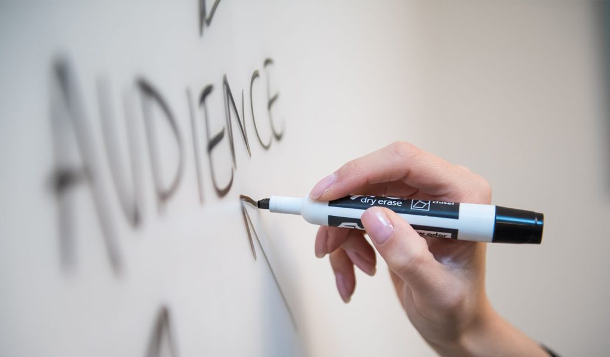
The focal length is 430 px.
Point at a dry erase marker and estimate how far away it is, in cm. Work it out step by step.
Position in the image: (422, 218)
Edge pixels: (258, 203), (541, 227)
Span in pixels = sqrt((541 - 258)**2 + (227 - 203)**2) = 284 px
Real span ~ 11.6 cm
Depth = focal length * real span / span in pixels = 430 * 11.6 / 284 = 17.6 cm
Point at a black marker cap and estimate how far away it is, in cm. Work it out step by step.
Position in the image: (517, 226)
Edge pixels: (495, 224), (542, 228)
Span in pixels = sqrt((542 - 495)**2 + (228 - 224)**2) = 47 px
Real span ~ 1.9 cm
Depth = focal length * real span / span in pixels = 430 * 1.9 / 47 = 17.4 cm
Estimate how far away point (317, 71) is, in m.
0.244
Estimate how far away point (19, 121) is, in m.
0.107
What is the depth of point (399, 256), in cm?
17.2
